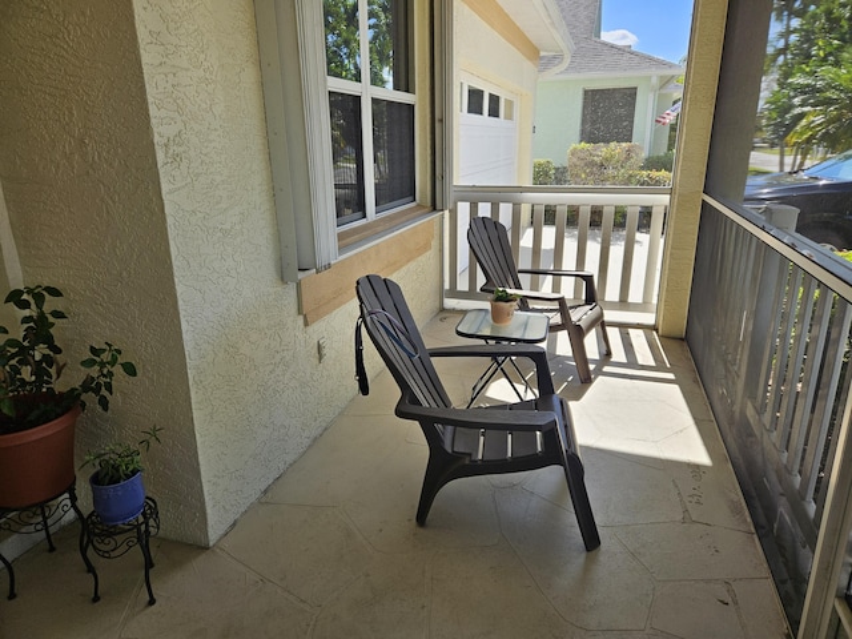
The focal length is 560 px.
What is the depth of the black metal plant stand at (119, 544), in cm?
175.0
